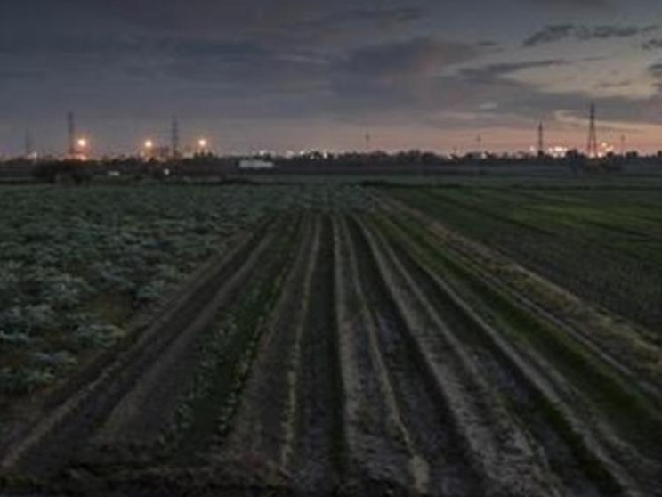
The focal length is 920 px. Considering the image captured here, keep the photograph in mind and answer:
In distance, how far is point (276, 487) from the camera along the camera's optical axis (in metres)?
11.0

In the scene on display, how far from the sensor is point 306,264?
33.0 metres

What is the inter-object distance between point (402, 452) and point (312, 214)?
165 ft

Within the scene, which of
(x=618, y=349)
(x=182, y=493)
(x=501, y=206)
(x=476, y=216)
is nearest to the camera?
(x=182, y=493)

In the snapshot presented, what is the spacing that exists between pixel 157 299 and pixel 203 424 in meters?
12.2

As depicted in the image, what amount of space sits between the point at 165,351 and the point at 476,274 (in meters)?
14.1

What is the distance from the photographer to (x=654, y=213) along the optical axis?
6215cm

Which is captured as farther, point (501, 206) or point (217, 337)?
point (501, 206)

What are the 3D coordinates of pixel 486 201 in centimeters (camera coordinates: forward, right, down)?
(7852, 1337, -403)

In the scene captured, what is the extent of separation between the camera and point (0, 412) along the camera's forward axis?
564 inches

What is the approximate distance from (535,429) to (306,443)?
3.32m

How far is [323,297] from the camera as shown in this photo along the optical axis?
2491cm

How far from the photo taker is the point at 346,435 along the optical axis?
12.8 meters

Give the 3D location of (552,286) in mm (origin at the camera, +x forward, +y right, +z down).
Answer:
(27682, 6753, 1158)

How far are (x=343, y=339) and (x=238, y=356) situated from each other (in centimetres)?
259

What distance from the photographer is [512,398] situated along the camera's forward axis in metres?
14.8

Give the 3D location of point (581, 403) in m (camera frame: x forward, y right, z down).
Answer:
(14.47, 4.01, 2.48)

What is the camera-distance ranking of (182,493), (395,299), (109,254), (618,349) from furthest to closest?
(109,254) → (395,299) → (618,349) → (182,493)

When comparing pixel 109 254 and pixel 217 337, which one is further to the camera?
pixel 109 254

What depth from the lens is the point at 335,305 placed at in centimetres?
2342

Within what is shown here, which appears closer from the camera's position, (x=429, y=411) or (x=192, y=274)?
(x=429, y=411)

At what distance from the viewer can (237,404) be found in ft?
47.1

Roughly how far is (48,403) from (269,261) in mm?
19361
